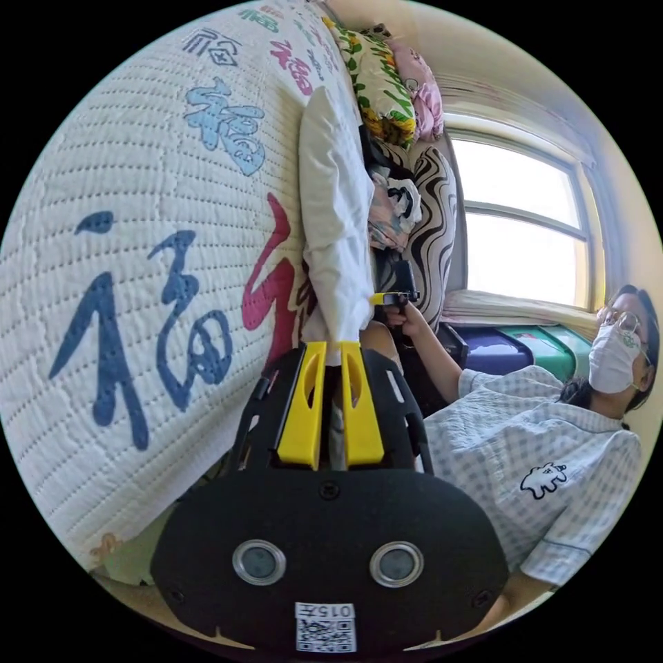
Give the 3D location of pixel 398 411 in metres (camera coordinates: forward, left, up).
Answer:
(0.075, -0.027, -0.031)

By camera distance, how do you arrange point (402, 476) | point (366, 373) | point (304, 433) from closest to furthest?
point (402, 476) → point (304, 433) → point (366, 373)

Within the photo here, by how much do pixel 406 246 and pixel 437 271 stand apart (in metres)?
0.16

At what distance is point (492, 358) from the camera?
2.338 ft

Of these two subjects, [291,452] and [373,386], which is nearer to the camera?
[291,452]

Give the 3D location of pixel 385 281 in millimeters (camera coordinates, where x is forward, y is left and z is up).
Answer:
(733, -203, 227)

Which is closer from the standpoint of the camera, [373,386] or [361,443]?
[361,443]

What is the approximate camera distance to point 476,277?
1271mm

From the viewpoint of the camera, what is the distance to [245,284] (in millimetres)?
113

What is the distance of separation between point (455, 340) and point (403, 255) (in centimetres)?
42.7

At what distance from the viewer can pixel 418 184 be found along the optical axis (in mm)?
696

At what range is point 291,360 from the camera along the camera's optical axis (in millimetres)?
104

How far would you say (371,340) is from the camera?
541 millimetres

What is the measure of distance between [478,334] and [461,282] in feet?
1.43

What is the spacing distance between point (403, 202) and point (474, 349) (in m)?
0.74

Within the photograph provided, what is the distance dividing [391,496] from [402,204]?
2.513 feet

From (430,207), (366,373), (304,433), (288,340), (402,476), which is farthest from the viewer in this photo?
(430,207)

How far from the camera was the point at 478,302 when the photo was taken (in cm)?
102.8

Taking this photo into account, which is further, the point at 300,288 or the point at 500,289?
the point at 500,289

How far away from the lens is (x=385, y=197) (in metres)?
0.57

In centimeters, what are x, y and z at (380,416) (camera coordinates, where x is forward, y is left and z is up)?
(7.4, -1.9, -3.2)

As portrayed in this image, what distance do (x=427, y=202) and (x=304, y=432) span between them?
0.97m

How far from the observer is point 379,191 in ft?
1.83
